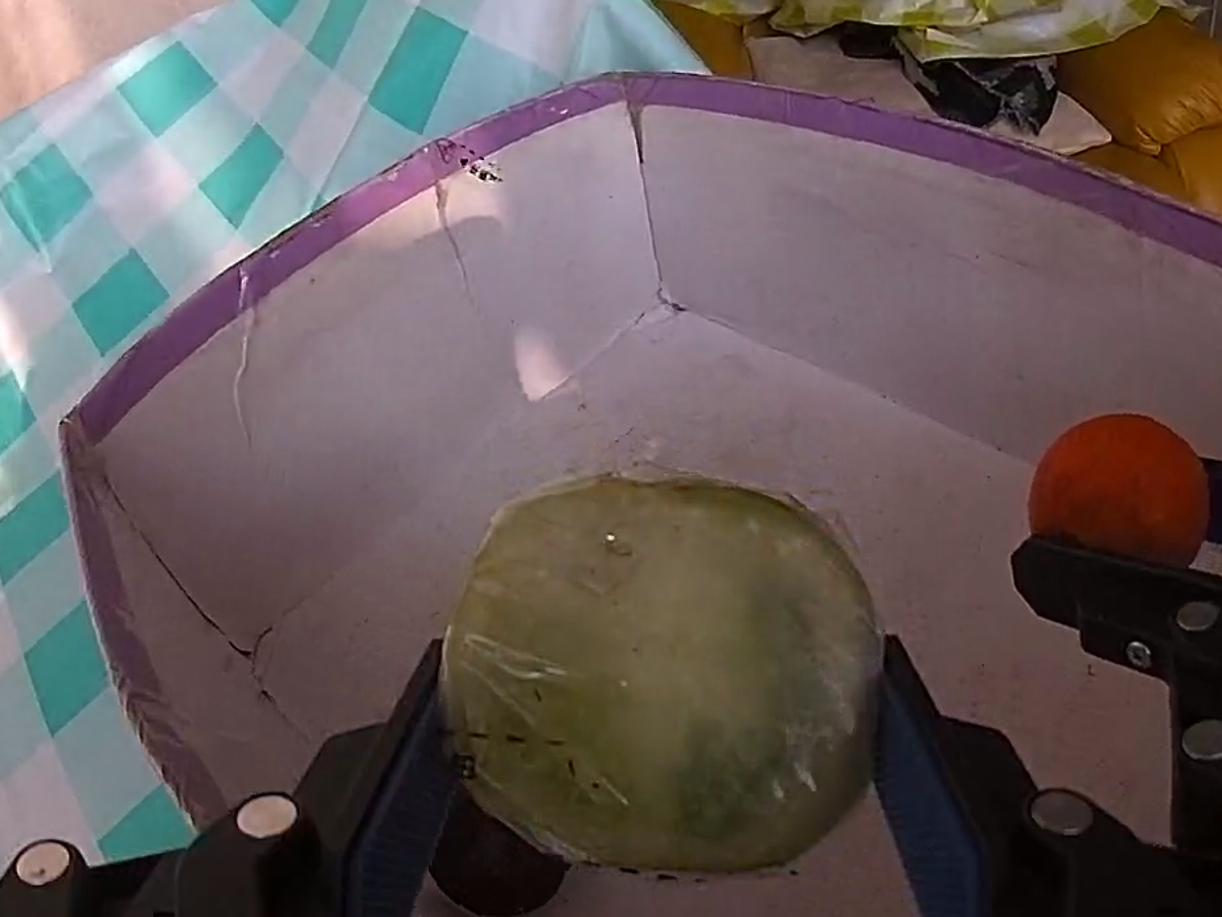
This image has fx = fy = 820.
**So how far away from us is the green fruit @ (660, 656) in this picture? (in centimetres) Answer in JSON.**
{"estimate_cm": 10.5}

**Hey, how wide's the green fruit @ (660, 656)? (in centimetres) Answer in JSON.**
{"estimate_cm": 5.8}

